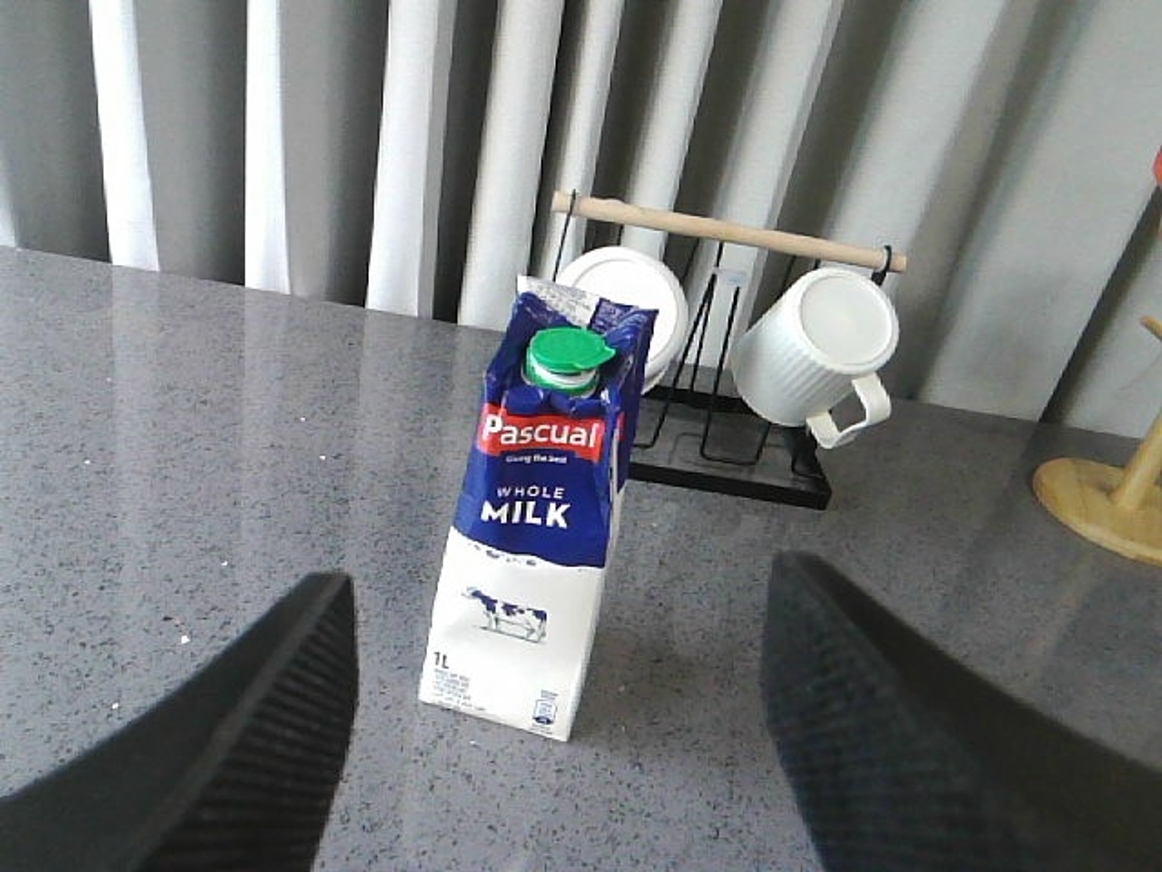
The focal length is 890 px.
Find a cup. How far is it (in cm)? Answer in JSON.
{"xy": [821, 344], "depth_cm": 56.6}
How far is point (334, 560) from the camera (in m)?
0.509
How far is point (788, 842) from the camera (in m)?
0.405
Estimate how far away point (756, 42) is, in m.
0.698
